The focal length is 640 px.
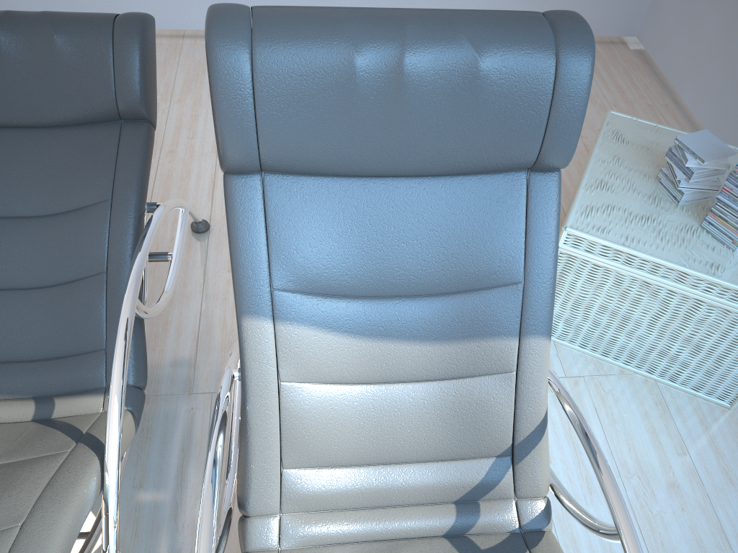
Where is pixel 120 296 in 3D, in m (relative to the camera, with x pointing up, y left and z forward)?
(-0.05, 0.65, 1.68)

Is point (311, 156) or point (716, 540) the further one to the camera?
point (716, 540)

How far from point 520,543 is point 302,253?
31.2 inches

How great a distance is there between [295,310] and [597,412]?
4.10 ft

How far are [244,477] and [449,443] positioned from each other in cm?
46

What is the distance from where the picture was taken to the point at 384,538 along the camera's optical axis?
143 centimetres

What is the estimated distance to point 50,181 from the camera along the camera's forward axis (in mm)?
1748

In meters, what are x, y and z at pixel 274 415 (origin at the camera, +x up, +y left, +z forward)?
(-0.30, 0.20, 1.35)

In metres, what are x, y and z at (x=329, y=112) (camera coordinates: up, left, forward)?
(0.31, 0.08, 1.21)

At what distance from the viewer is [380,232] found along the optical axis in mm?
1351

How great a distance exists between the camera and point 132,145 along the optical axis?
177cm

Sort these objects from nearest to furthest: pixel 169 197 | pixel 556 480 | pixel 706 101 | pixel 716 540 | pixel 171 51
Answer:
1. pixel 556 480
2. pixel 716 540
3. pixel 169 197
4. pixel 706 101
5. pixel 171 51

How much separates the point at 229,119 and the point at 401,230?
418 millimetres

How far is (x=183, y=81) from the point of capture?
3253 mm

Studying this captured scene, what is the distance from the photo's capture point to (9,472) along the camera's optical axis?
49.6 inches

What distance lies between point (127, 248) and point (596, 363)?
62.1 inches

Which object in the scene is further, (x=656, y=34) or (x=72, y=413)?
(x=656, y=34)

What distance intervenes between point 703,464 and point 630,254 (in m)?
0.71

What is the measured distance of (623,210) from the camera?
6.61ft

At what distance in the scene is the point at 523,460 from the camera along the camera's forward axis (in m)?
1.44

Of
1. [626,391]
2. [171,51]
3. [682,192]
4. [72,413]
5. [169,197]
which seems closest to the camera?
[72,413]

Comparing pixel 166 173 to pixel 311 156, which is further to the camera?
pixel 166 173

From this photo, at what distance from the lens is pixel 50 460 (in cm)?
130
